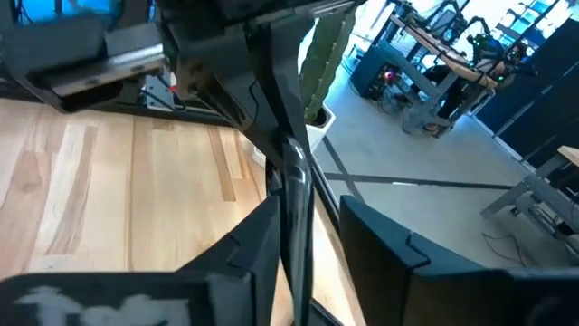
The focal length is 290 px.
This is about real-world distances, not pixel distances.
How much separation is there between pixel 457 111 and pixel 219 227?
11.907 ft

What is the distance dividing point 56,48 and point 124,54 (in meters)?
0.03

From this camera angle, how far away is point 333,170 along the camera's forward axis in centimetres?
226.9

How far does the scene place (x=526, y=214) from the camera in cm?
263.1

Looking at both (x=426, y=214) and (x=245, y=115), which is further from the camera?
(x=426, y=214)

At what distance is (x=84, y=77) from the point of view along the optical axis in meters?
0.12

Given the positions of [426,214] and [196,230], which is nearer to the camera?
[196,230]

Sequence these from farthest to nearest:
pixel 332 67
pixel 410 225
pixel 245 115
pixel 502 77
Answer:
pixel 502 77 > pixel 410 225 > pixel 332 67 > pixel 245 115

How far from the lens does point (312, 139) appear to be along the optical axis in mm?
550

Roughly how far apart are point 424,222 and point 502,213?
1.21m

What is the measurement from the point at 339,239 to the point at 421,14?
3.96 meters

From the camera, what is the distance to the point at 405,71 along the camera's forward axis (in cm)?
338.9

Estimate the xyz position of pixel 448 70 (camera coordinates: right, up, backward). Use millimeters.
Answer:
(1714, 966, -3136)

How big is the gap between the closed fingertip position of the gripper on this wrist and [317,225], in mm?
457

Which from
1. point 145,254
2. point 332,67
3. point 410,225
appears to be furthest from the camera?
point 410,225

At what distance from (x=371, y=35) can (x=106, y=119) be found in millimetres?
4344

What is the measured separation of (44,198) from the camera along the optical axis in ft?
1.26

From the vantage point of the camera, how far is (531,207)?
103.05 inches

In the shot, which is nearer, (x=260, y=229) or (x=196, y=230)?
(x=260, y=229)

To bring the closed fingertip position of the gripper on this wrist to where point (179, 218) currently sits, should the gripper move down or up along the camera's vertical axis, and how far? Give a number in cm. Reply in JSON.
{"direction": "down", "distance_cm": 7.0}

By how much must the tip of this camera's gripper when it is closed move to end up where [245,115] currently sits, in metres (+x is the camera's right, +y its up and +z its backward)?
(-0.032, 0.041, -0.038)

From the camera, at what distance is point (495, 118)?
4.25m

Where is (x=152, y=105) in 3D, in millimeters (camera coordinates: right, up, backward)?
(-266, 107, -571)

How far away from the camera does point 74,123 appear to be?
0.49 meters

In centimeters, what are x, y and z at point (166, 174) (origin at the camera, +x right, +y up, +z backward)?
(-20.6, -2.4, -49.4)

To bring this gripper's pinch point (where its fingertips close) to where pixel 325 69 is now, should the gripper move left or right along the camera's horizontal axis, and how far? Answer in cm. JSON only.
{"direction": "right", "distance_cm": 5.1}

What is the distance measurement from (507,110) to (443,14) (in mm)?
1728
